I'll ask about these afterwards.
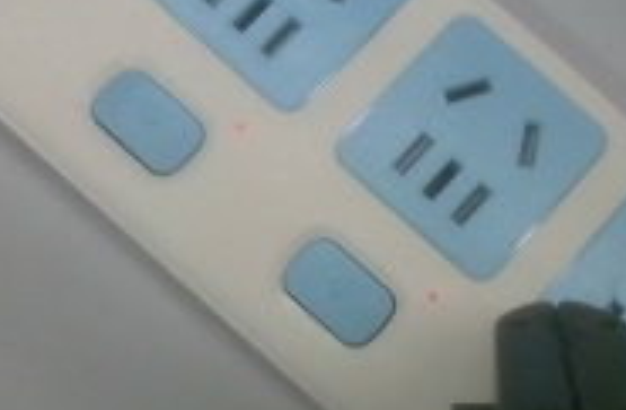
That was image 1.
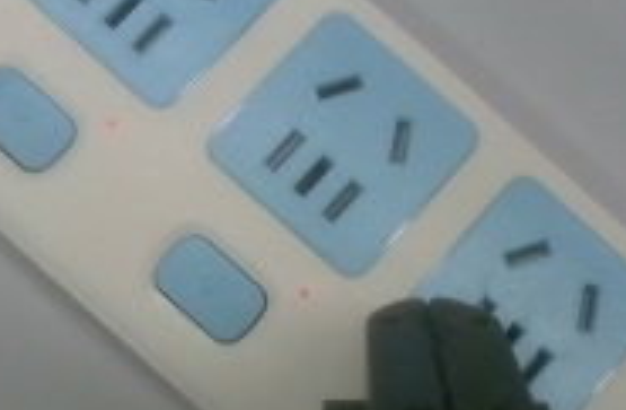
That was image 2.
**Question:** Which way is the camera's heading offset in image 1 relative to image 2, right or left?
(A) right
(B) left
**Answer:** B

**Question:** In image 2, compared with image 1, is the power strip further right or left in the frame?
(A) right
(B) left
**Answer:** B

